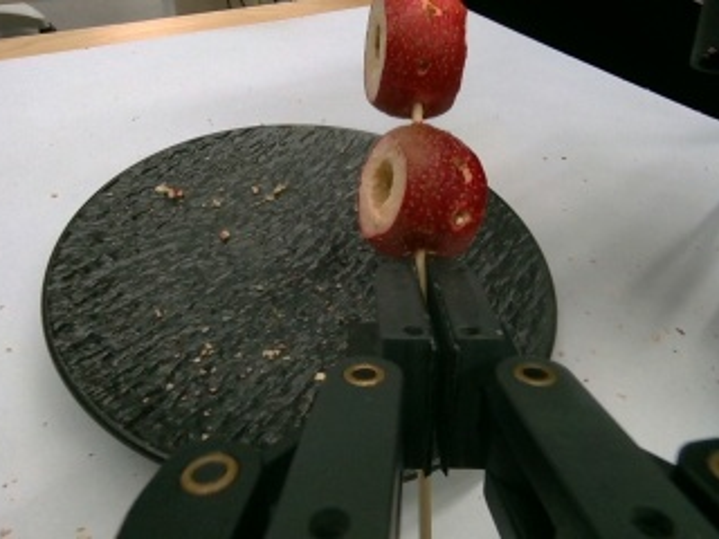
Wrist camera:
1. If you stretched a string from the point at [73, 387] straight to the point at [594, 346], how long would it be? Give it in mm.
approx 207 millimeters
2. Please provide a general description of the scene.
A dark gripper holds a skewer bearing two red-skinned pieces that resemble hawthorn fruit with their centres hollowed out. Behind it, a round black plate scattered with small crumbs rests on a white surface. Further crumbs are visible on the white surface around the plate.
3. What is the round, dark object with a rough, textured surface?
A black slate-like plate.
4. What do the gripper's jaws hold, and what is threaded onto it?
The jaws hold a thin wooden stick, onto which red-skinned pieces of fruit are threaded.
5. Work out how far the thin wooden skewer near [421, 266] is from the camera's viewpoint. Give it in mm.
Roughly 102 millimeters.
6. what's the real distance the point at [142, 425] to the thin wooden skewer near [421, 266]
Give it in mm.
Looks like 104 millimeters.
